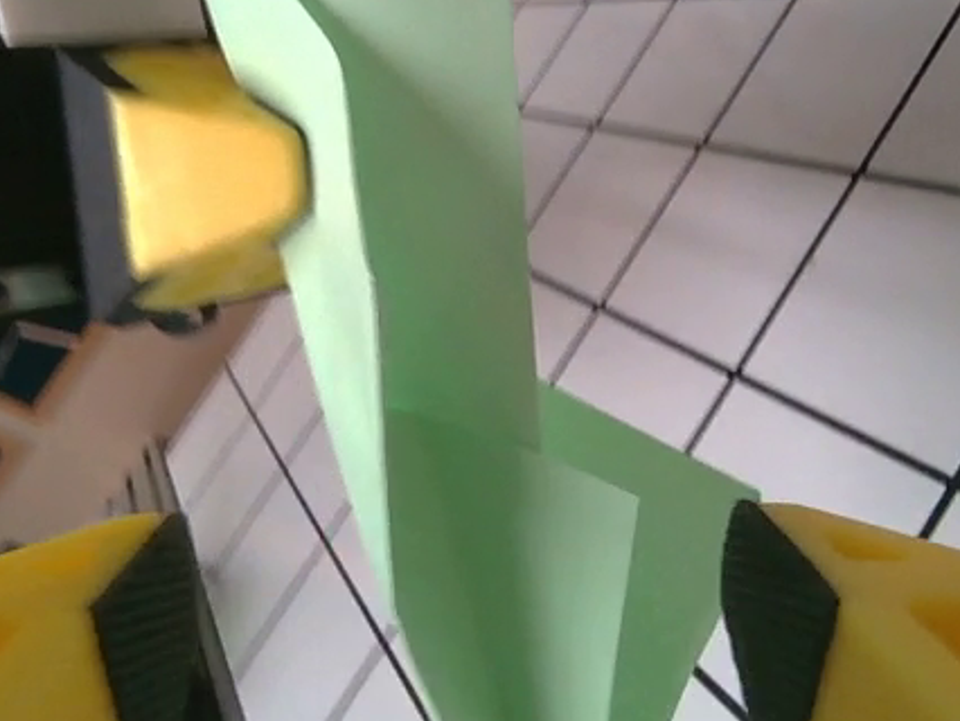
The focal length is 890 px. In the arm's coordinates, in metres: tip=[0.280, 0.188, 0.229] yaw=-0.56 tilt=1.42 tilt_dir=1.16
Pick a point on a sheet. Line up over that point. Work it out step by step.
Sheet: at (420, 264)
Spot straight below the gripper: below the image
Error right in the image: about -0.012 m
Error up in the image: about 0.061 m
Image right, in the arm's axes = (cos(yaw), sin(yaw)) = (cos(-0.56), sin(-0.56)) = (0.847, -0.531)
Image up, in the arm's axes = (-sin(yaw), cos(yaw)) = (0.531, 0.847)
Move = error right * image right + error up * image up = -0.012 * (0.847, -0.531) + 0.061 * (0.531, 0.847) = (0.022, 0.058) m
Goal = tip + move = (0.280, 0.188) + (0.022, 0.058) = (0.302, 0.246) m
Length of the move = sqrt(0.022^2 + 0.058^2) = 0.062 m
Lined up before moving (within 0.02 m)? 0.062 >= 0.02, so no
